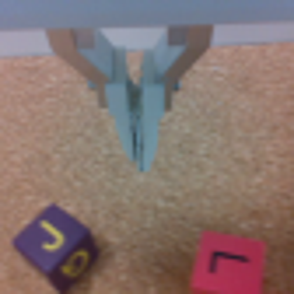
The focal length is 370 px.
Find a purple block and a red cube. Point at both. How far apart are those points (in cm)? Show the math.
Purple block: pixel (54, 243), depth ~ 21.9 cm
Red cube: pixel (225, 264), depth ~ 20.1 cm
Gap across the image ~ 9.8 cm
Depth gap = 21.9 - 20.1 = 1.8 cm
Straight-line distance = sqrt(gap across the image**2 + depth gap**2) = sqrt(9.8**2 + 1.8**2) = 10.0 cm
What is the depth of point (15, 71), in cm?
39.9
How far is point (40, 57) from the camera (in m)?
0.41
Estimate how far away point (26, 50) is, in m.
0.41
